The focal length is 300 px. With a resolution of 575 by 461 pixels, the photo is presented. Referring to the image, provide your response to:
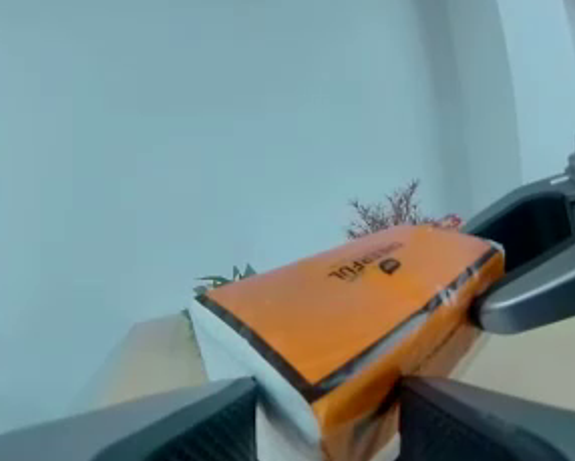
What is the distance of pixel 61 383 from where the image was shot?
2.949 feet

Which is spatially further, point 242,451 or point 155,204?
point 155,204

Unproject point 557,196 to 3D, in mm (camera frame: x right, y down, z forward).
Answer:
(173, -23, 149)

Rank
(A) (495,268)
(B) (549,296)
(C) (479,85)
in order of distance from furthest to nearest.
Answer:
(C) (479,85)
(A) (495,268)
(B) (549,296)

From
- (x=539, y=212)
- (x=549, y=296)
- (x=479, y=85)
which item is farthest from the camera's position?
(x=479, y=85)

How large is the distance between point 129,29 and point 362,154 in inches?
33.14

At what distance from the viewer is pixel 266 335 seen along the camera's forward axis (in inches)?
3.76

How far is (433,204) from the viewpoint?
108.3cm

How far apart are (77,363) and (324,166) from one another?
1.08 metres

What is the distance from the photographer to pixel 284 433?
90mm

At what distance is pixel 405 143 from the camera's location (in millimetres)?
1023

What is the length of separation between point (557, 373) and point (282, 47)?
1.08m

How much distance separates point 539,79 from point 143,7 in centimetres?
136.8

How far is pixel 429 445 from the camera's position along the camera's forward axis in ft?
0.23

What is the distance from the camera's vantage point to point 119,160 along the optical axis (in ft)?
2.77

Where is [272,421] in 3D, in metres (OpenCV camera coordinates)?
(-0.006, 0.065, 0.093)

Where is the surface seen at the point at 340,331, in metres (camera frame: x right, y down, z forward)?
(0.017, 0.032, 0.092)

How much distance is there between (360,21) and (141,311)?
1.22m

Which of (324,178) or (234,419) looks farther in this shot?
(324,178)

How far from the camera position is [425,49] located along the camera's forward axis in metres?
0.98

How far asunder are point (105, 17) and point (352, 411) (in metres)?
1.13

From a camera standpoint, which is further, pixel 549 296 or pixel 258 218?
pixel 258 218

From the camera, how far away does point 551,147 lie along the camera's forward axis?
867mm
